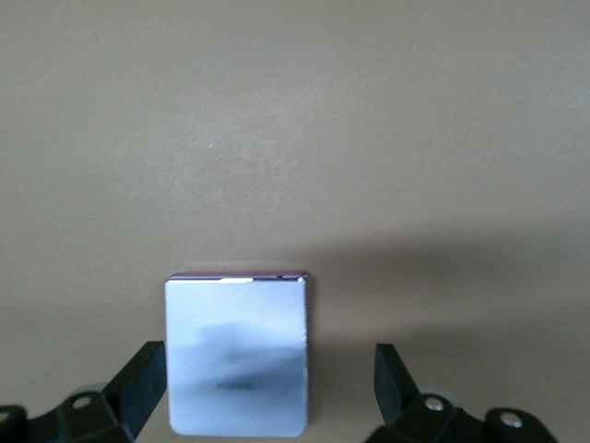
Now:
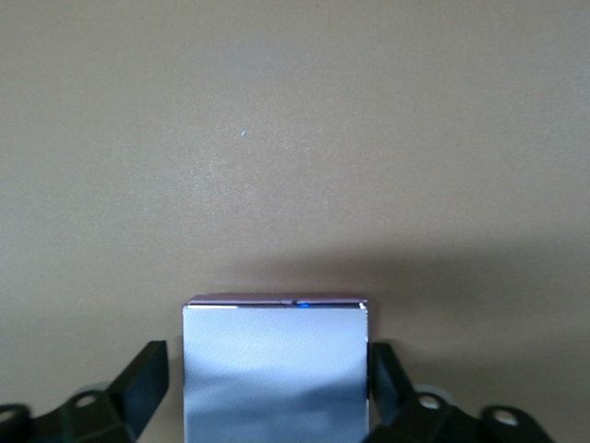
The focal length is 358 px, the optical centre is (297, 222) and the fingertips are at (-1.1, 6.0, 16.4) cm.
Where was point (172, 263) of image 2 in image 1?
[157, 248]
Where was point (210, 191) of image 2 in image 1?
[187, 191]
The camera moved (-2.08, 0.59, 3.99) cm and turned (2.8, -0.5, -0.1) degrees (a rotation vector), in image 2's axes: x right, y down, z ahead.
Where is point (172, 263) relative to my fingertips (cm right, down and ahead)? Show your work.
Match in image 1: (157, 248)
Lens distortion: small
Without the rotation = (157, 248) rotated by (-2.8, 0.5, 0.1) degrees = (160, 265)
Parallax in x = 160 - 172 = -12 px
Pixels from centre = 160 - 297 = -137 px
Depth = (focal length * move right - pixels from centre * move ahead) / parallax = (358 * (-2.08) - (-137) * 3.99) / (-12) = (-744.64 - (-546.63)) / (-12) = -198.01 / (-12) = 16.5 cm
Right of the camera = (x - centre x) * depth / focal length = (172 - 297) * 16.5 / 358 = -5.8 cm
Down from the camera = (y - centre y) * depth / focal length = (263 - 222) * 16.5 / 358 = 1.9 cm
Offset = (right, down, depth) - fingertips = (-5.8, 1.9, 16.5) - (-1.1, 6.0, 16.4) = (-4.7, -4.1, 0.1) cm
Between the fingers? no
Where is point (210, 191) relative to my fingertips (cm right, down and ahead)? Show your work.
Match in image 1: (187, 191)
Lens distortion: small
Without the rotation = (187, 191) rotated by (-2.8, 0.5, 0.1) degrees = (191, 208)
Parallax in x = 191 - 210 = -19 px
Pixels from centre = 191 - 297 = -106 px
Depth = (focal length * move right - pixels from centre * move ahead) / parallax = (358 * (-2.08) - (-106) * 3.99) / (-19) = (-744.64 - (-422.94)) / (-19) = -321.7 / (-19) = 16.9 cm
Right of the camera = (x - centre x) * depth / focal length = (210 - 297) * 16.9 / 358 = -4.1 cm
Down from the camera = (y - centre y) * depth / focal length = (191 - 222) * 16.9 / 358 = -1.5 cm
Offset = (right, down, depth) - fingertips = (-4.1, -1.5, 16.9) - (-1.1, 6.0, 16.4) = (-3.0, -7.5, 0.5) cm
Between the fingers? no
